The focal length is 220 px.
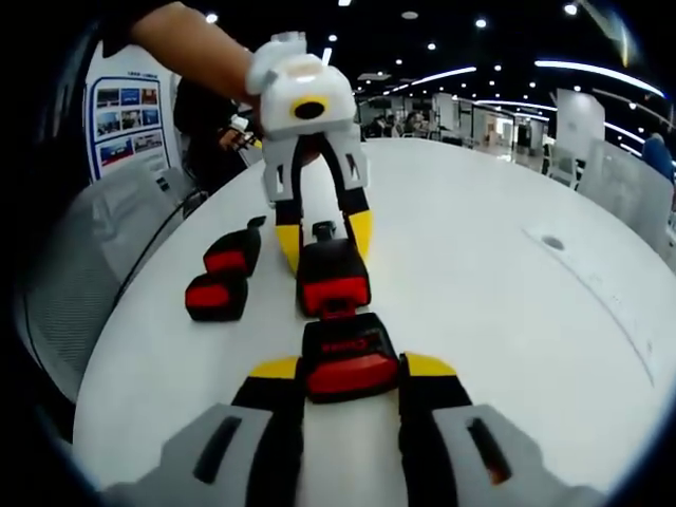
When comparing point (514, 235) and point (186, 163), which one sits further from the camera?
point (186, 163)

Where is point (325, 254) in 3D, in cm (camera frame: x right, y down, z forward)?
(-1.6, -0.4, 17.4)

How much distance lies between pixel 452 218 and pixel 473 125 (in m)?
6.31

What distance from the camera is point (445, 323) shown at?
0.14 meters

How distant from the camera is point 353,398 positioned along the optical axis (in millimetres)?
101

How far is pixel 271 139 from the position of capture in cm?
16.3

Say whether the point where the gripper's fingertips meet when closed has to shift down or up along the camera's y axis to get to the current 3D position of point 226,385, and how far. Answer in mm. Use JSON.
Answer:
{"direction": "down", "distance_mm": 19}

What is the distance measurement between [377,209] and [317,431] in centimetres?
28.1

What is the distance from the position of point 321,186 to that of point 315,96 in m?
0.32

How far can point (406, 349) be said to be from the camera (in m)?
0.13

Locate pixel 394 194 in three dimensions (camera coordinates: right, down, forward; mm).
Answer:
(82, -110, 365)

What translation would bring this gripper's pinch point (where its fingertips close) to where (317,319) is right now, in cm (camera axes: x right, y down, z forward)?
(-2.5, -1.8, 3.1)

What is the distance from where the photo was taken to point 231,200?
448 mm

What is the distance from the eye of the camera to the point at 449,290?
0.17 m

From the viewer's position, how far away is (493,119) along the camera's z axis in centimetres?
408.3

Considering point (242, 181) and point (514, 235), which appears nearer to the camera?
point (514, 235)

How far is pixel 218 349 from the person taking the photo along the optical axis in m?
0.14

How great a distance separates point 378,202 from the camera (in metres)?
0.34

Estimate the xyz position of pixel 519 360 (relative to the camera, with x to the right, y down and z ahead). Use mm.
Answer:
(115, 67, 103)

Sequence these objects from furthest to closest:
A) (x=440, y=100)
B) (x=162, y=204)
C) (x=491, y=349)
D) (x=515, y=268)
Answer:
(x=440, y=100)
(x=162, y=204)
(x=515, y=268)
(x=491, y=349)

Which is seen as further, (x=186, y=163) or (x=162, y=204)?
(x=186, y=163)

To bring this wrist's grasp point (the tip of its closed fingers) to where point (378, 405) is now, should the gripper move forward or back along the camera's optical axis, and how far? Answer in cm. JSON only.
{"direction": "back", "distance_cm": 2.4}

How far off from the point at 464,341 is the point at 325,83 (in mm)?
198

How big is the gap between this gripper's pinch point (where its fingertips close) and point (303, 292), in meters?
0.06

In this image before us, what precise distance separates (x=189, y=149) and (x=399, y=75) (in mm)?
6061

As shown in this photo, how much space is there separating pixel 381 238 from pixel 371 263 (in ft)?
0.16

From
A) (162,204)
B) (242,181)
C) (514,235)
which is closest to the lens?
(514,235)
